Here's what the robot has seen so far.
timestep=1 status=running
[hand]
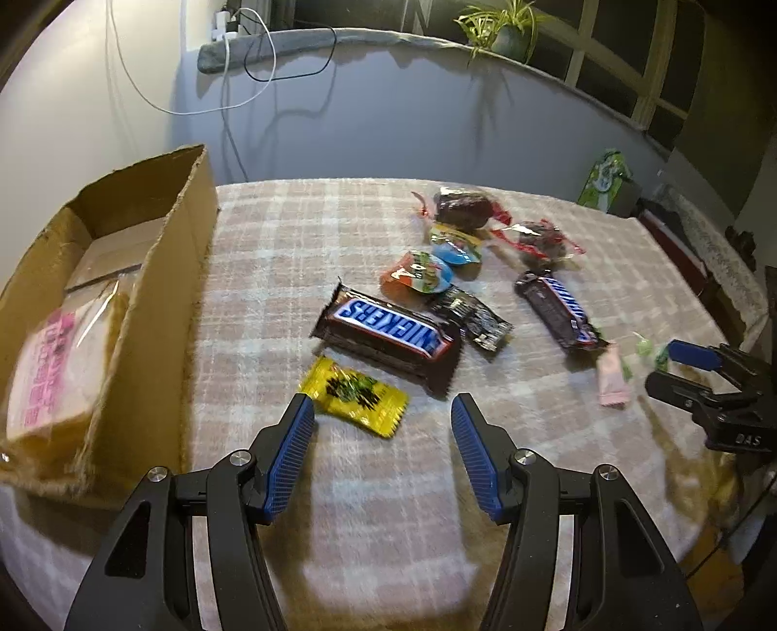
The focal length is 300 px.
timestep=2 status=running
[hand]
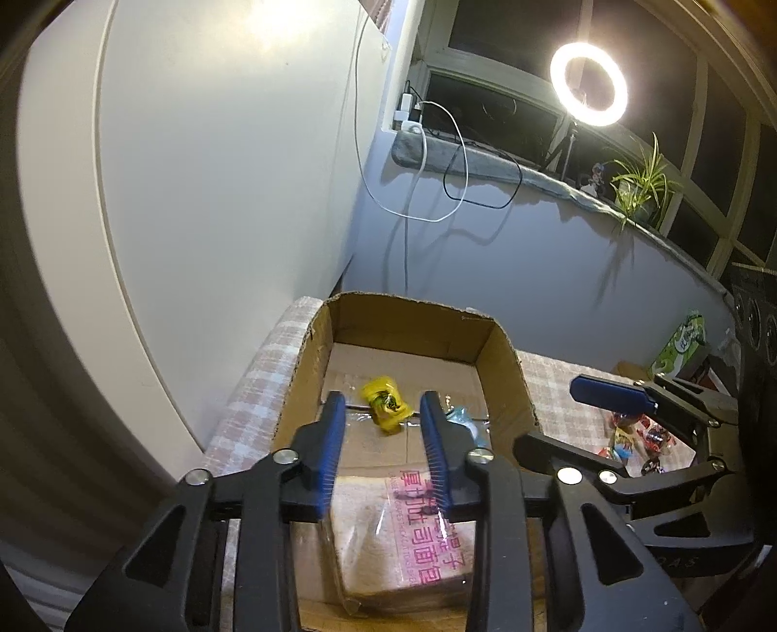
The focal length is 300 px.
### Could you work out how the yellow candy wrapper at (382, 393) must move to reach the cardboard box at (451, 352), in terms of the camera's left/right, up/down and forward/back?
2.9 in to the right, 1.1 in up, 2.6 in forward

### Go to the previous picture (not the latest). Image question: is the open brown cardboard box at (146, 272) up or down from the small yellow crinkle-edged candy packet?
up

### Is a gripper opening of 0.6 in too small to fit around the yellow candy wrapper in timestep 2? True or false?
true

